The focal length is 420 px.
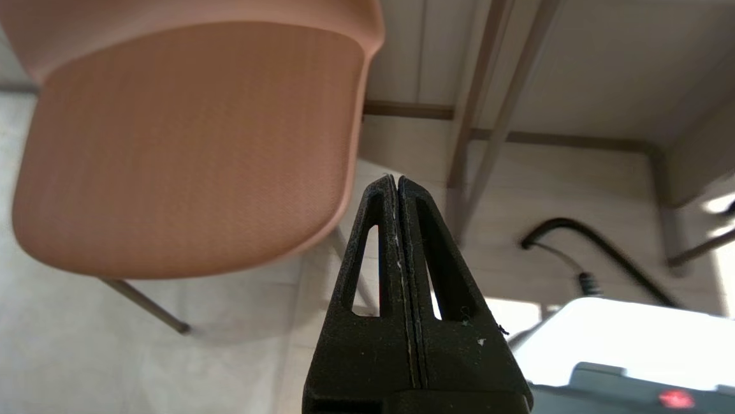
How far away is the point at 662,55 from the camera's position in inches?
28.90

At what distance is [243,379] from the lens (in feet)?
2.857

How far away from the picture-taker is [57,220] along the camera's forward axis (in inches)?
19.46

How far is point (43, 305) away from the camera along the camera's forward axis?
3.260ft

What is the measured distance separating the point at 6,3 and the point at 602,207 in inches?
43.20

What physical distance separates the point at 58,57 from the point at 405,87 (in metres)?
0.657

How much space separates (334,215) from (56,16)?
0.485m

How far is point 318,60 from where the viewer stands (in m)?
0.540

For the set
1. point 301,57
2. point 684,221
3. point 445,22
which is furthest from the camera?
point 684,221

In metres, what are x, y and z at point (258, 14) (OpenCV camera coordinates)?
(-0.155, -0.273, 0.583)

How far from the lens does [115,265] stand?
0.465 m

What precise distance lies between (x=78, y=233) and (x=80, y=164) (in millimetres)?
94

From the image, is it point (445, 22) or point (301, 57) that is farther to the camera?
point (445, 22)

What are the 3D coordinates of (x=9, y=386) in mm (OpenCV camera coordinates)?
(-819, 412, 933)

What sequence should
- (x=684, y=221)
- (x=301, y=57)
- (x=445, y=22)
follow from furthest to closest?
(x=684, y=221) → (x=445, y=22) → (x=301, y=57)

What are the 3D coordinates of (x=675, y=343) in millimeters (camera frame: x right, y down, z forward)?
(439, 195, 597)

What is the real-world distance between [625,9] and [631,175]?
1.396 ft

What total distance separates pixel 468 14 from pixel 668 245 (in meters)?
0.635

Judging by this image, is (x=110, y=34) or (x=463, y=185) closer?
(x=110, y=34)

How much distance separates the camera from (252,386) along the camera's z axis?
862 millimetres

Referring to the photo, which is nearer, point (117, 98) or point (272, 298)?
point (117, 98)

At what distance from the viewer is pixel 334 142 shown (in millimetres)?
490

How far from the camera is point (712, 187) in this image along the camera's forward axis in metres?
0.823
